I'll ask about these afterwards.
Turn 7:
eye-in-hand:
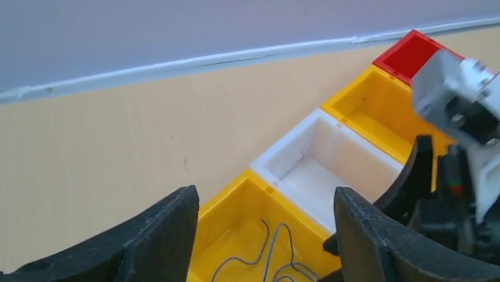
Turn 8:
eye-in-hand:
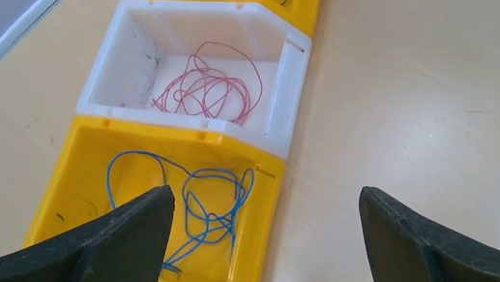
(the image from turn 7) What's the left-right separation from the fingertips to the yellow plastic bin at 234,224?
left by 0.045 metres

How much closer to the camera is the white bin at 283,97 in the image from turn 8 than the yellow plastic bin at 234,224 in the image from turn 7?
0.094 metres

